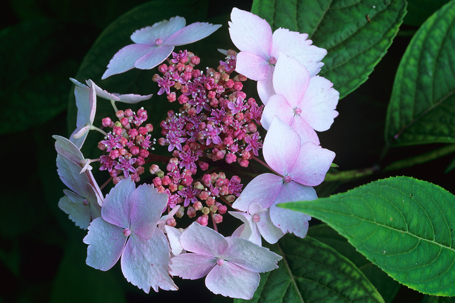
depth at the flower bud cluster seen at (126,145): 15.5cm.
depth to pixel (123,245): 14.9cm.
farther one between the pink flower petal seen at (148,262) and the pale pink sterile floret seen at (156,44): The pale pink sterile floret.
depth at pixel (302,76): 15.3cm.
